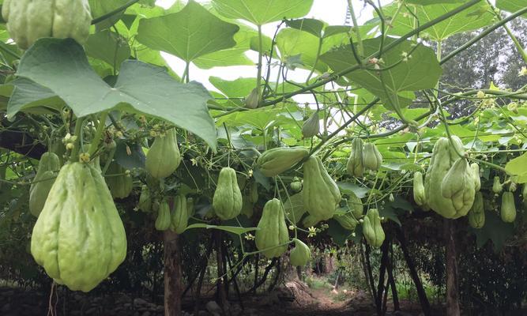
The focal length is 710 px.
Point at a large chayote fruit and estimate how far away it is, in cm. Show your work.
Location: (78, 229)
Edge pixels: (78, 289), (80, 163)
Span in pixels = √((80 - 78)² + (289 - 163)²) = 126 px
Actual span ≈ 14.1 cm
Depth = focal length · actual span / span in pixels = 710 · 14.1 / 126 = 79.5 cm
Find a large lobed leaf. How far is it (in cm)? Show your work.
Location: (125, 93)
Edge pixels: (20, 62), (213, 122)
Span in pixels = √((213 - 20)² + (122 - 62)²) = 202 px
Actual span ≈ 22.1 cm
Depth = focal length · actual span / span in pixels = 710 · 22.1 / 202 = 77.7 cm
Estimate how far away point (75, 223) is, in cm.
79.0
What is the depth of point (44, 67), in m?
0.78
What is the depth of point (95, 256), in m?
0.78
